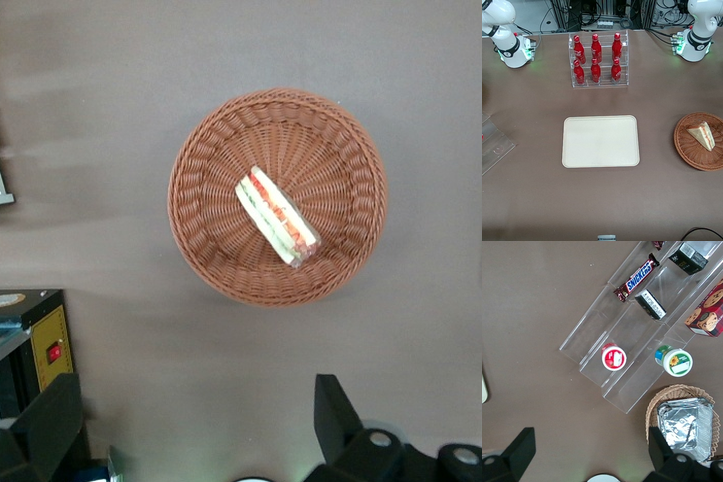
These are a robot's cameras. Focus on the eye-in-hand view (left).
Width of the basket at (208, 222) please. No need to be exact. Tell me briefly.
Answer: The basket at (208, 222): about 29 cm.
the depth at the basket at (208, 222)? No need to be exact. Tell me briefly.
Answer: Somewhere near 59 cm.
